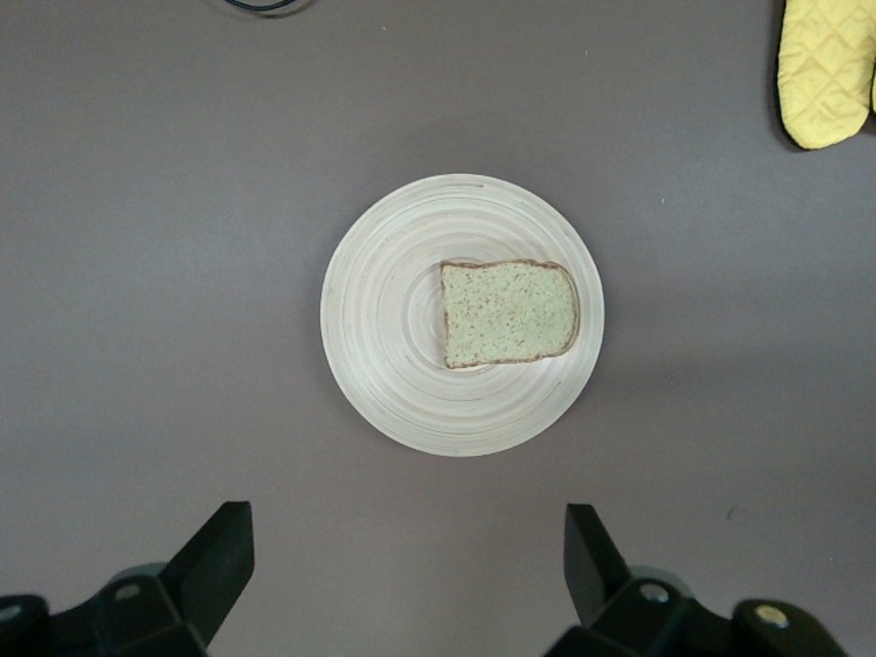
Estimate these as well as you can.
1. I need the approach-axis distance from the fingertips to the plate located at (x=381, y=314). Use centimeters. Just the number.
43.0
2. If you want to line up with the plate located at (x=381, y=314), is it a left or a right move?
left
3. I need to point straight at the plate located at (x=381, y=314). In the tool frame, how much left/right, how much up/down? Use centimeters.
5.8 to the left, 4.7 up
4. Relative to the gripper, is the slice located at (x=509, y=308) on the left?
no
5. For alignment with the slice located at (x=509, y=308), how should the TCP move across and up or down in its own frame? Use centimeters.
8.2 to the right, 5.4 up
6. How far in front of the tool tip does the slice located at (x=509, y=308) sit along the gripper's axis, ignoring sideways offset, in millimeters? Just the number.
411
